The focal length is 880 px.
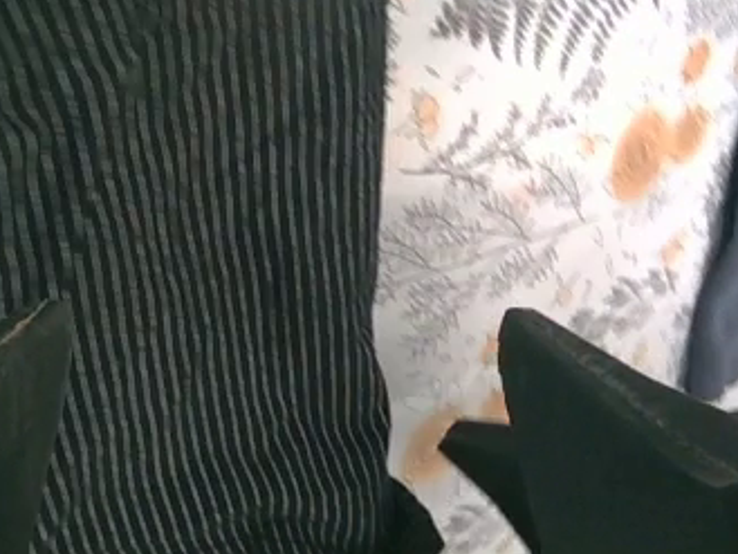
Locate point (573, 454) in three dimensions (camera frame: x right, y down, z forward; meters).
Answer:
(0.025, 0.022, 0.113)

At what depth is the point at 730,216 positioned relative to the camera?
52.3cm

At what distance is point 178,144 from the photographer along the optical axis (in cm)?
25.5

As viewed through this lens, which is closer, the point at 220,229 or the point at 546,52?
the point at 220,229

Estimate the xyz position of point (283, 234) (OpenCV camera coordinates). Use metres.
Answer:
(-0.029, -0.014, 0.293)

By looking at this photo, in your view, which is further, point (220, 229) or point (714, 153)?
point (714, 153)

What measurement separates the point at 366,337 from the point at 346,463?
5.1 cm

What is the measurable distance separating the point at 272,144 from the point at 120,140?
0.170 ft

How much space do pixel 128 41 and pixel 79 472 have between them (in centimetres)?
14.0

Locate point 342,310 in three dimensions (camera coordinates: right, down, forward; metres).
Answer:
(-0.010, 0.012, 0.312)

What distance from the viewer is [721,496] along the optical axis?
0.250 ft

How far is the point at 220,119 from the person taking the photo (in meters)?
0.262

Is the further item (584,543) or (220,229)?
(220,229)

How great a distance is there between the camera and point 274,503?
33.1cm

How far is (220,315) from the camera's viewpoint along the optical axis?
29.5cm

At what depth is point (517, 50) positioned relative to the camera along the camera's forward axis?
0.351 metres

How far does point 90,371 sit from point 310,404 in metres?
0.089

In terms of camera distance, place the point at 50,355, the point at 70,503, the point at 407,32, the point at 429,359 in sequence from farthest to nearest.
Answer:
1. the point at 429,359
2. the point at 407,32
3. the point at 70,503
4. the point at 50,355

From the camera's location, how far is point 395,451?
0.396 metres

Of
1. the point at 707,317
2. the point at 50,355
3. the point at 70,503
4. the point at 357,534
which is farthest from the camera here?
the point at 707,317

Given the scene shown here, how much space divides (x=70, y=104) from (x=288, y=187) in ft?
0.269

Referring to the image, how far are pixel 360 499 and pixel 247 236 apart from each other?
0.386 feet

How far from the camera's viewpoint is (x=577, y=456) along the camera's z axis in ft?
0.367
